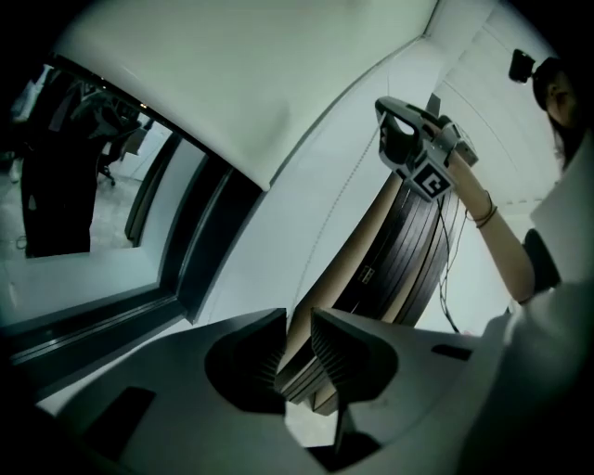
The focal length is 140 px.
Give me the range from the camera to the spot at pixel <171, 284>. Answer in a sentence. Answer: I'd say 460 millimeters.
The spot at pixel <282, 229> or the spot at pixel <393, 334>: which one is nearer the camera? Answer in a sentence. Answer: The spot at pixel <393, 334> is closest.
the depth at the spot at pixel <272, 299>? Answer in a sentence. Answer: It's 409 millimeters away.
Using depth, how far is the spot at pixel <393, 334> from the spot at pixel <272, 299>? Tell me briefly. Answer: ~406 millimeters
